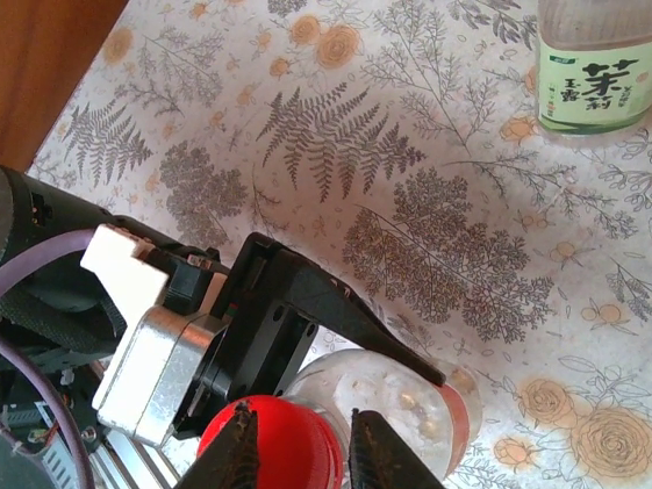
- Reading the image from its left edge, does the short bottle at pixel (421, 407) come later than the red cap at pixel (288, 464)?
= yes
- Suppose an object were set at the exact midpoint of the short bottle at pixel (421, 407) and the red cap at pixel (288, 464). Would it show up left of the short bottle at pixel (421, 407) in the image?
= yes
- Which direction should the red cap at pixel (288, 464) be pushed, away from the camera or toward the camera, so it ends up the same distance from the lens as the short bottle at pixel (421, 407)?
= away from the camera
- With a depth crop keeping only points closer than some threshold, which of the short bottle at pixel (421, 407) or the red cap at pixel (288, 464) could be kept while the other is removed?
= the red cap
